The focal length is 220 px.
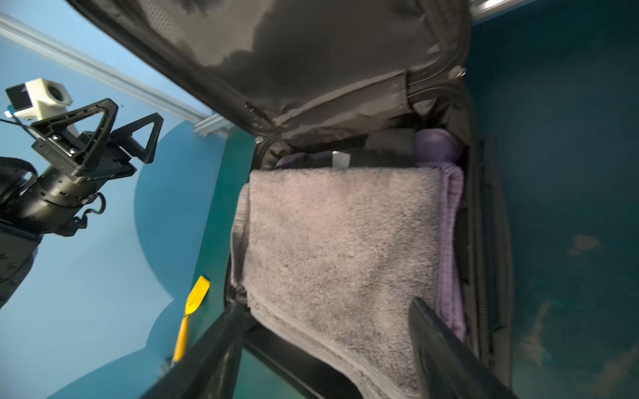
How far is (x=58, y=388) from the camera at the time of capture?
558 mm

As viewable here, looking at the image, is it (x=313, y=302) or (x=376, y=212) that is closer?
(x=376, y=212)

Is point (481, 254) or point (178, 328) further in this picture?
point (178, 328)

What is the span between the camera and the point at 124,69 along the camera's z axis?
0.617 metres

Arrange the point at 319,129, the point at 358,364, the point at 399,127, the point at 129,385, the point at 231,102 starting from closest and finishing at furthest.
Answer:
the point at 358,364 → the point at 399,127 → the point at 319,129 → the point at 231,102 → the point at 129,385

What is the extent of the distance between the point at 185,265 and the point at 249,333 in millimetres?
529

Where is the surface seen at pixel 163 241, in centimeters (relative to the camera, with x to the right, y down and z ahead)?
(-49.8, 16.3, 70.7)

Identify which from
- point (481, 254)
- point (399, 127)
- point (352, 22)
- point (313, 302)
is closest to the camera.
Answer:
point (481, 254)

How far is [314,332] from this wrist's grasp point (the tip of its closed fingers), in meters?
0.190

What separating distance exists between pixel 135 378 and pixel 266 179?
784 millimetres

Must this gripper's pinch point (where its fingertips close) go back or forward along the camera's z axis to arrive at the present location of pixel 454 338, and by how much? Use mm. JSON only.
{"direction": "back", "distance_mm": 24}

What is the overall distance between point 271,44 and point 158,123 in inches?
9.10

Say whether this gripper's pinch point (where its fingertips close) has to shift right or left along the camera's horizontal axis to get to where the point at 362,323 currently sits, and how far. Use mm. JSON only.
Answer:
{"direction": "right", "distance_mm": 40}

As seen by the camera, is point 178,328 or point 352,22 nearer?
point 352,22

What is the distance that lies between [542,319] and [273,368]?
11.65 inches

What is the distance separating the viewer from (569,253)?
0.216 m

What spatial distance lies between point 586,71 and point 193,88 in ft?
1.646

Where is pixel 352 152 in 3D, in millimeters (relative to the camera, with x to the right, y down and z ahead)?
(40, -41, 291)

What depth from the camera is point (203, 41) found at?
294 millimetres

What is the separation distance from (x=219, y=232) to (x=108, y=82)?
19.55 inches

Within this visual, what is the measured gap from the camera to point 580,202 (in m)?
0.220

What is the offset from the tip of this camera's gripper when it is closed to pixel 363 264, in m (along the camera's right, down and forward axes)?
(0.043, 0.020, 0.123)

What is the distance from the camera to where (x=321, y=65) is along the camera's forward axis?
0.930 ft

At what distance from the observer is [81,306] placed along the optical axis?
583mm

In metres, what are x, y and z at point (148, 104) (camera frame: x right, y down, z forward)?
(-0.536, -0.237, 0.693)

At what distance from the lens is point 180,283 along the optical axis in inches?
29.16

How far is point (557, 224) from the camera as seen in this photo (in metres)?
0.226
